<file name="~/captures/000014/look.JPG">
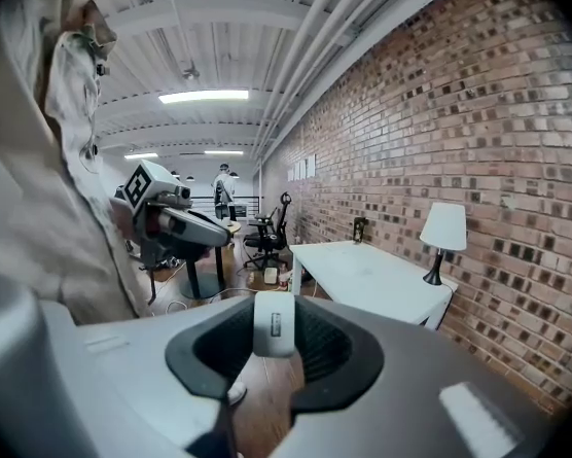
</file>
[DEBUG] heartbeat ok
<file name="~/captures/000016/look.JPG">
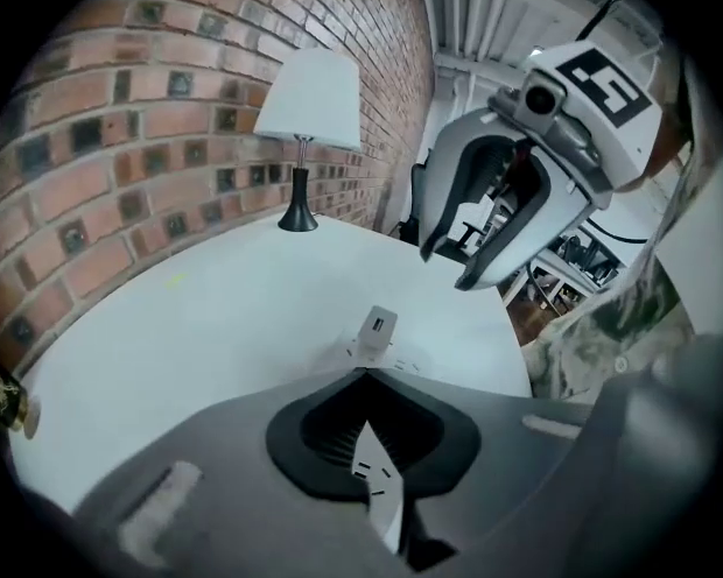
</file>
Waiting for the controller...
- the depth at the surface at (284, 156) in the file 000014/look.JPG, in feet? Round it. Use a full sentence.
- Looking through the camera, the surface at (284, 156) in the file 000014/look.JPG is about 11 feet away.
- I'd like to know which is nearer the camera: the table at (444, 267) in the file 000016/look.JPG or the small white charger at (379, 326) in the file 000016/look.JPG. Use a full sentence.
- Of the two, the table at (444, 267) in the file 000016/look.JPG and the small white charger at (379, 326) in the file 000016/look.JPG, the one nearest the camera is the small white charger.
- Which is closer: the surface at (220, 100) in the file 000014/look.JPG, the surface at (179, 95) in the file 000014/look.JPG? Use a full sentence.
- In the comparison between the surface at (220, 100) in the file 000014/look.JPG and the surface at (179, 95) in the file 000014/look.JPG, the closer to the camera is the surface at (179, 95) in the file 000014/look.JPG.
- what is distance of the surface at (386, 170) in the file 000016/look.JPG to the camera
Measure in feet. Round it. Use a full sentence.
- The estimated depth of the surface at (386, 170) in the file 000016/look.JPG from the camera is 4 feet.
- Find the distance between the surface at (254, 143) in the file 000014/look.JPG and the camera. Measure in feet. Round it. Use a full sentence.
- Seen from the camera, the surface at (254, 143) in the file 000014/look.JPG lies at a depth of 14 feet.
